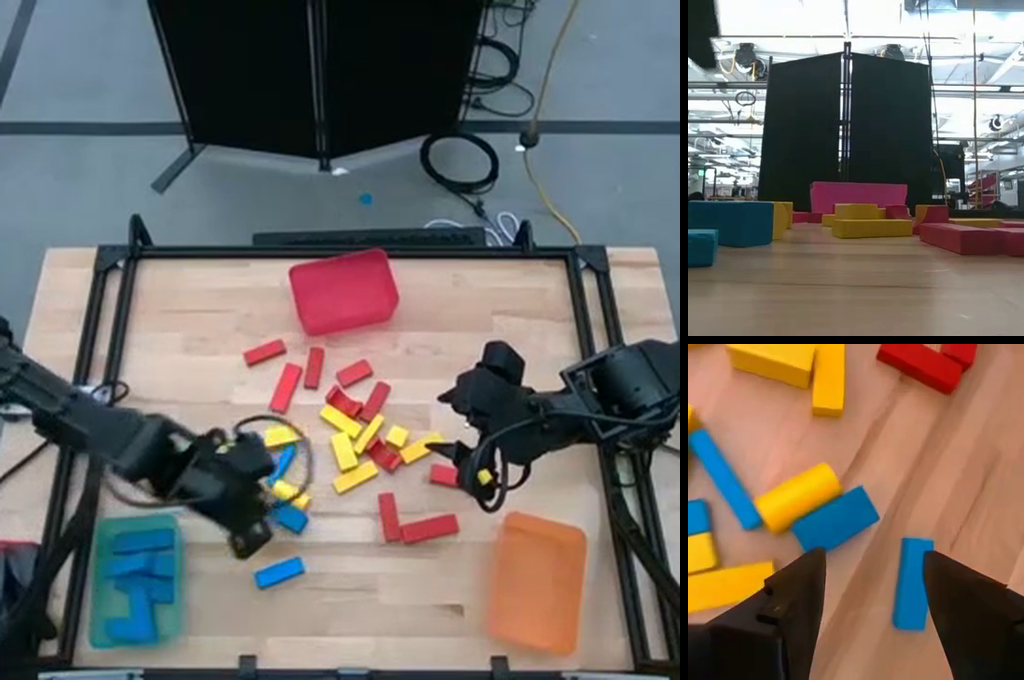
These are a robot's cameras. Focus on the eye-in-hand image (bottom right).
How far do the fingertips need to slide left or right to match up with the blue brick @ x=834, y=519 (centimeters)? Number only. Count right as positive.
-2
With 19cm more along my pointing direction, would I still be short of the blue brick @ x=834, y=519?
no
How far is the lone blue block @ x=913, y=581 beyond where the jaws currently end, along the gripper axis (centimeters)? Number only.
12
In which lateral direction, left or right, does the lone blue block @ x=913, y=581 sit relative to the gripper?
right
